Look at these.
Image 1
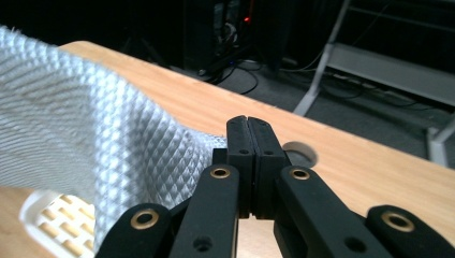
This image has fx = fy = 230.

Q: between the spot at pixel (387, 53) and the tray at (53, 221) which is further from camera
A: the spot at pixel (387, 53)
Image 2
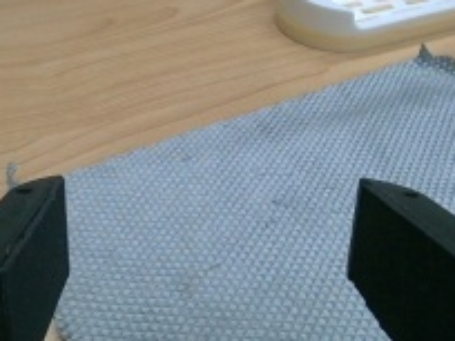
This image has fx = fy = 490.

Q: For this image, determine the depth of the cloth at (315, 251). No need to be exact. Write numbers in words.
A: nineteen centimetres
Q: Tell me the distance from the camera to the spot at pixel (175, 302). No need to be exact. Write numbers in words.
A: sixteen centimetres
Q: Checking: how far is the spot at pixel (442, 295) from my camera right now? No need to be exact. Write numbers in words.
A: eight centimetres
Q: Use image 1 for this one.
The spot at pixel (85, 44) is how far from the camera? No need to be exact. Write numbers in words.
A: fifty-two centimetres
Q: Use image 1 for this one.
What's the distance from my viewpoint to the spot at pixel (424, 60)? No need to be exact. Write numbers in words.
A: one hundred forty-five centimetres
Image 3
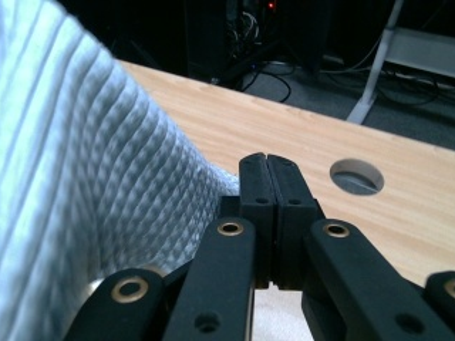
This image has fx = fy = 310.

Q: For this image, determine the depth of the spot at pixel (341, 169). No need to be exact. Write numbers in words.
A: thirty centimetres
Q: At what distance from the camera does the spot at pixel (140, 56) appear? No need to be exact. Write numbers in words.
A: one hundred forty-five centimetres
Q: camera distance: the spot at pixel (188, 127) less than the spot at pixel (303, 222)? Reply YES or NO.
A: NO
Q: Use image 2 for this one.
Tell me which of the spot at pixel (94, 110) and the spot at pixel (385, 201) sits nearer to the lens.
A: the spot at pixel (385, 201)
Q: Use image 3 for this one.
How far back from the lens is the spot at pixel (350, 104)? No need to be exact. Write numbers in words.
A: one hundred fifty-four centimetres
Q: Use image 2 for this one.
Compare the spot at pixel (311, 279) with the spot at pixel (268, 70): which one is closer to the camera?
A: the spot at pixel (311, 279)
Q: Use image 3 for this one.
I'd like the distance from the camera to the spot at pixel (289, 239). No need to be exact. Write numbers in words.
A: eight centimetres
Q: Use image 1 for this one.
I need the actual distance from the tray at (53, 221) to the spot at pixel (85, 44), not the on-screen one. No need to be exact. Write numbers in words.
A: forty-five centimetres
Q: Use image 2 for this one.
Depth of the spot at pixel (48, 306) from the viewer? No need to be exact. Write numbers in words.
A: eight centimetres
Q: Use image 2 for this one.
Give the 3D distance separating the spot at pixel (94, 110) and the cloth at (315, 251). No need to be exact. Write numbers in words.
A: twelve centimetres
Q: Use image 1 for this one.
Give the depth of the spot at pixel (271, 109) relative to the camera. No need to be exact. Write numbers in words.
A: thirty-nine centimetres
